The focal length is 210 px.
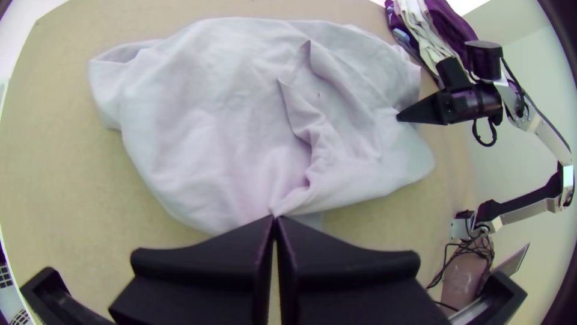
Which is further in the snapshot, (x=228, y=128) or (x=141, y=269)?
(x=228, y=128)

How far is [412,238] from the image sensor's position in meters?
0.306

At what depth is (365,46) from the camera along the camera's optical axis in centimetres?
25.9

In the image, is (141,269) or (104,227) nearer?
(141,269)

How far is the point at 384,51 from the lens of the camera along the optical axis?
0.261 meters

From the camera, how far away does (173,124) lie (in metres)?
0.148

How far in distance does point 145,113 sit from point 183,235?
124mm

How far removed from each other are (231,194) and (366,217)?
20.9 centimetres

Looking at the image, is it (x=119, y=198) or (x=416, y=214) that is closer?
(x=119, y=198)

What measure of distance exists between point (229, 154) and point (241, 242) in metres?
0.113

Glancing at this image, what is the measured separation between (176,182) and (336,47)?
0.889 ft

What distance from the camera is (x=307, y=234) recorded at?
7.1 cm

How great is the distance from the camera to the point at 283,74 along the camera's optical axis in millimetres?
216

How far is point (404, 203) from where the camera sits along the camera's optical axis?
0.305m

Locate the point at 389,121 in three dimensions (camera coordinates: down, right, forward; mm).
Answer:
(-67, 173, 273)

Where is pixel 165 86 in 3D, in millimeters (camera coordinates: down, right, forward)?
(-66, -89, 144)

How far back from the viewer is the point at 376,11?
405mm
